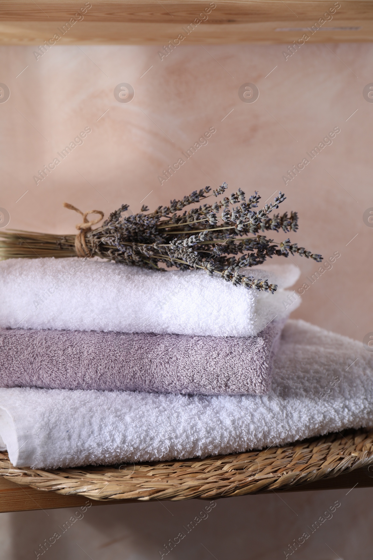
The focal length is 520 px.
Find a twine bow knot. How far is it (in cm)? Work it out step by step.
Pixel: (84, 229)
Endpoints: (83, 256), (84, 212)
Size in the image = sqrt((84 - 83)^2 + (256 - 212)^2) = 44 px
Real size ≈ 4.0 cm
Distance = focal length * real size / size in the image = 520 * 4.0 / 44 = 47.3 cm
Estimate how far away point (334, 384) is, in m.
0.418
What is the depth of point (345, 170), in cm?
63.8
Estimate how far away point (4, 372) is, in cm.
41.5
